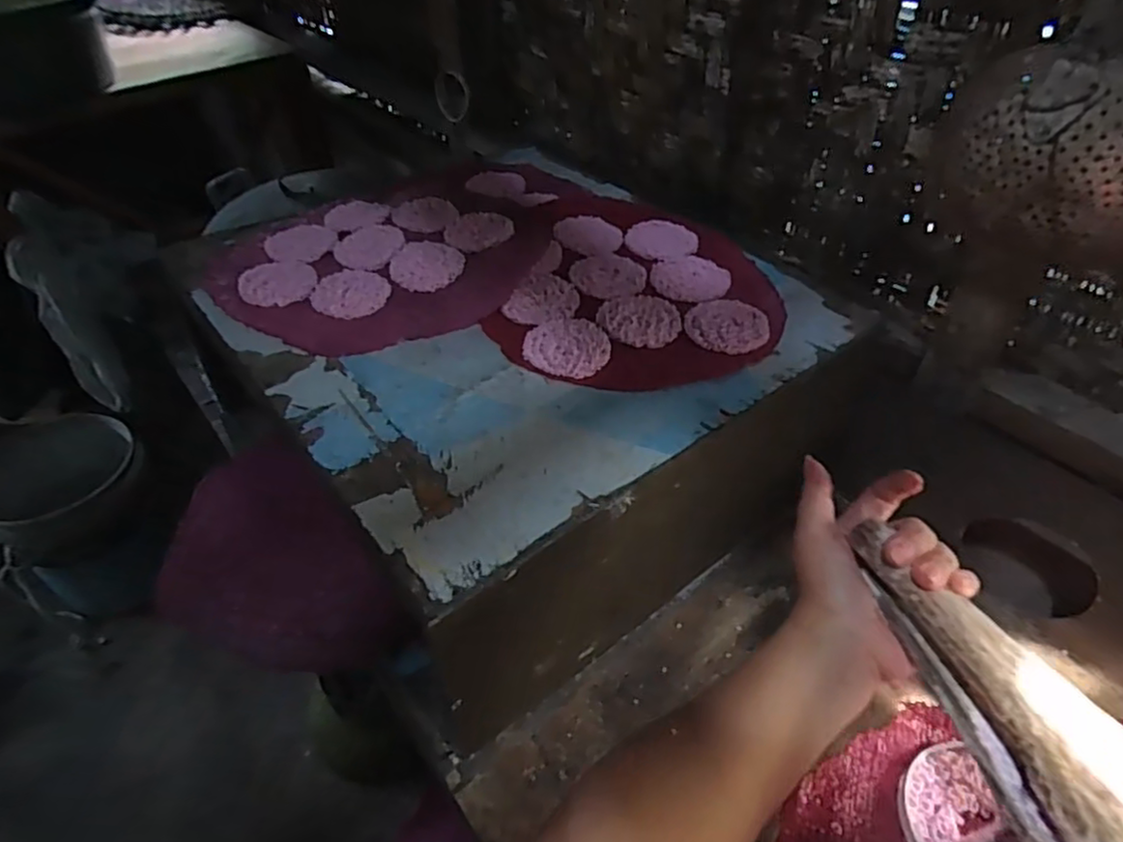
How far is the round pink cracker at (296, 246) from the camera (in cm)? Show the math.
Endpoints: (264, 241), (337, 241)
Real size ≈ 8.5 cm
Apparent size = 337 - 264 = 73 px
Focal length ≈ 660 px
Depth = focal length × real size / apparent size = 660 × 8.5 / 73 = 76.8 cm
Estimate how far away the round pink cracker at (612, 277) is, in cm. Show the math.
Endpoints: (570, 280), (646, 271)
Real size ≈ 8.3 cm
Apparent size = √((646 - 570)² + (280 - 271)²) = 77 px
Depth = focal length × real size / apparent size = 660 × 8.3 / 77 = 71.1 cm
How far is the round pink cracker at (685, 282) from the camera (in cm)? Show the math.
Endpoints: (652, 286), (729, 272)
Real size ≈ 8.4 cm
Apparent size = √((729 - 652)² + (286 - 272)²) = 78 px
Depth = focal length × real size / apparent size = 660 × 8.4 / 78 = 71.1 cm
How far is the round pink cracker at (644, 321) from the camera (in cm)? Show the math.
Endpoints: (596, 321), (681, 321)
Real size ≈ 8.5 cm
Apparent size = 681 - 596 = 85 px
Depth = focal length × real size / apparent size = 660 × 8.5 / 85 = 66.0 cm
